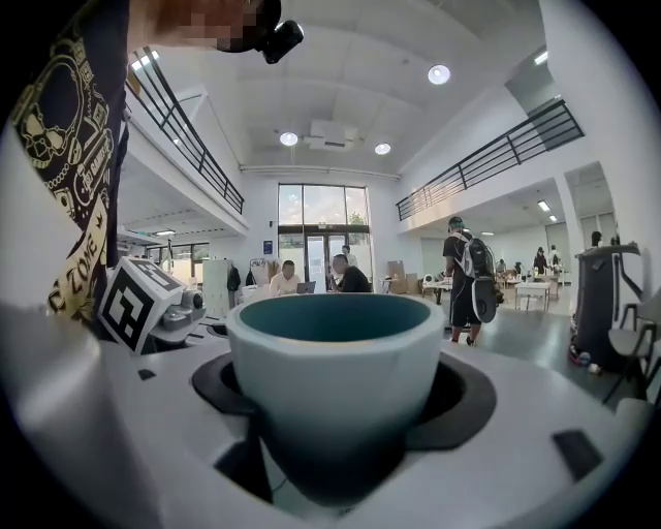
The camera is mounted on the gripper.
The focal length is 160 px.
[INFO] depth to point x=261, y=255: 4.93 meters
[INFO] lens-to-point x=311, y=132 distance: 4.08 meters
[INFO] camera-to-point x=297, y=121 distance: 3.71 meters
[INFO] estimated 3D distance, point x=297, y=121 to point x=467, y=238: 5.27 meters
